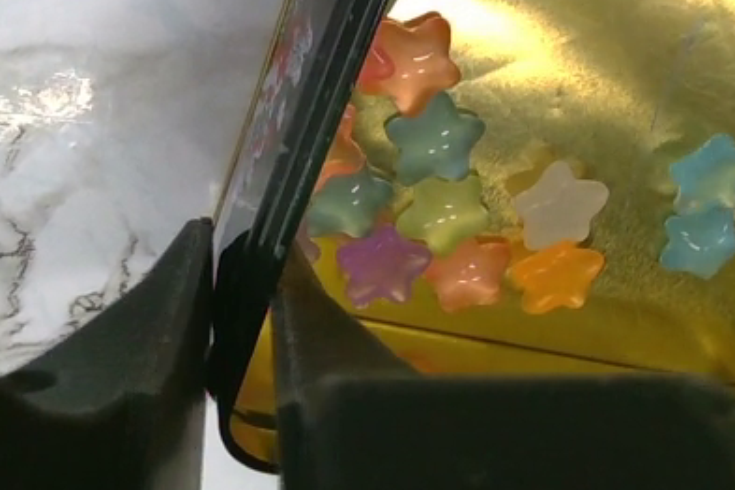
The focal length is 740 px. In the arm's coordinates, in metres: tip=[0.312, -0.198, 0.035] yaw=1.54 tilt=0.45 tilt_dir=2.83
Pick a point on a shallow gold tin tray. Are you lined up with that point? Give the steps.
Shallow gold tin tray: at (610, 45)
Going straight down, the gripper lands at: (243, 207)
Gap right in the image ≈ 0.077 m
Gap up in the image ≈ 0.036 m
Image right, in the arm's axes = (cos(yaw), sin(yaw)) = (cos(1.54), sin(1.54)) = (0.031, 1.000)
Image up, in the arm's axes = (-sin(yaw), cos(yaw)) = (-1.000, 0.031)
Move = gap right × image right + gap up × image up = 0.077 × (0.031, 1.000) + 0.036 × (-1.000, 0.031) = (-0.034, 0.078) m
New position = tip + move = (0.312, -0.198) + (-0.034, 0.078) = (0.278, -0.120) m
Length of the move = √((-0.034)² + 0.078²) = 0.085 m
Lined up (within 0.02 m)? 0.085 ≥ 0.02, so no
